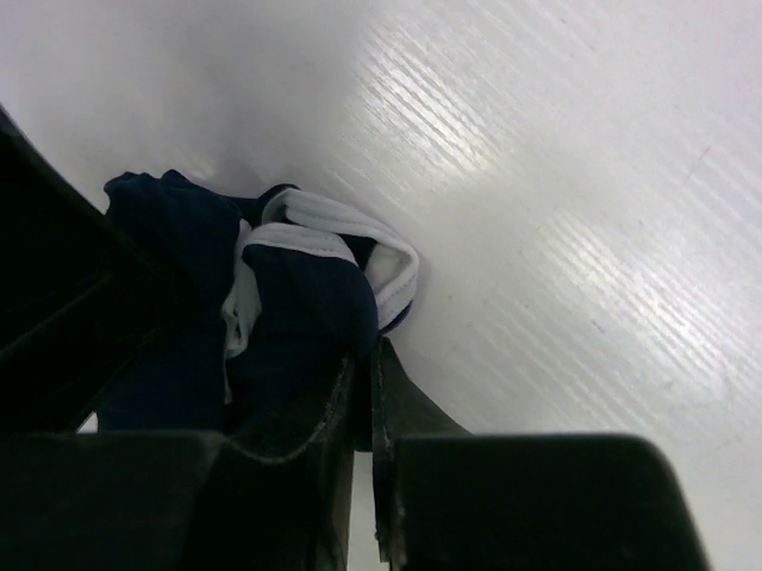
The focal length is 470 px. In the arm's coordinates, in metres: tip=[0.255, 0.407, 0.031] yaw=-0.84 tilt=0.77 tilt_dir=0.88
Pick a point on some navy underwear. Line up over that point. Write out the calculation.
Navy underwear: pixel (303, 297)
Where the gripper would land: (368, 347)
Error right in the picture ≈ -0.016 m
Error up in the picture ≈ 0.018 m
Picture right, in the arm's axes = (cos(yaw), sin(yaw)) = (cos(-0.84), sin(-0.84)) = (0.667, -0.745)
Picture up, in the arm's axes = (-sin(yaw), cos(yaw)) = (0.745, 0.667)
Move = error right × picture right + error up × picture up = -0.016 × (0.667, -0.745) + 0.018 × (0.745, 0.667) = (0.003, 0.024) m
Goal = tip + move = (0.255, 0.407) + (0.003, 0.024) = (0.258, 0.431) m
Length of the move = √(0.003² + 0.024²) = 0.024 m
Lined up before the move (within 0.02 m)? 0.024 ≥ 0.02, so no
